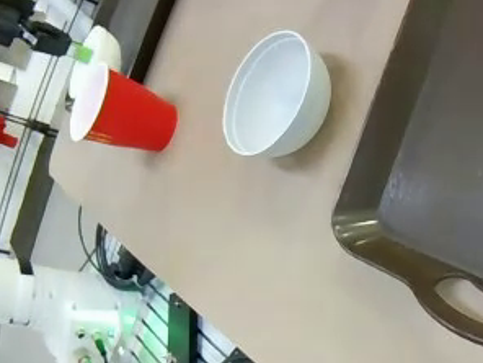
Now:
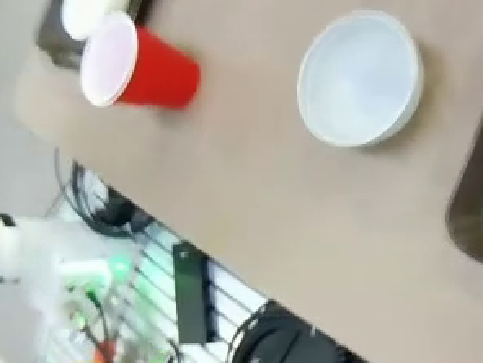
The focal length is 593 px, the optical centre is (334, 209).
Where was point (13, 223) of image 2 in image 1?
[32, 271]
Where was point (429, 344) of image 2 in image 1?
[325, 357]
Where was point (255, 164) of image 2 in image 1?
[205, 193]
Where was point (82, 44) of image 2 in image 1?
hidden
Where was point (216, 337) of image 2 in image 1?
out of view
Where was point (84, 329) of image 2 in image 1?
out of view
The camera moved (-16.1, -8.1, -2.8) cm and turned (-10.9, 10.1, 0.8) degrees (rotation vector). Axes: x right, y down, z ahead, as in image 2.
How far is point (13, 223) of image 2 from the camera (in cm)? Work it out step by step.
Same point in image 1: (32, 271)
Lens distortion: too large to triangulate
Depth by eye ~ 83.3 cm
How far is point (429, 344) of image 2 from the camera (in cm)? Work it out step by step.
Same point in image 1: (325, 357)
Lens distortion: small
Without the rotation = (325, 357) rotated by (10.9, -10.1, -0.8) degrees = (222, 243)
Disparity in x = 222 - 429 = -207 px
Pixels from centre = 222 - 334 = -112 px
Depth = (focal length * move right - pixels from centre * move ahead) / disparity = (593 * (-16.1) - (-112) * (-2.8)) / (-207) = (-9547.3 - 313.6) / (-207) = -9860.9 / (-207) = 47.6 cm
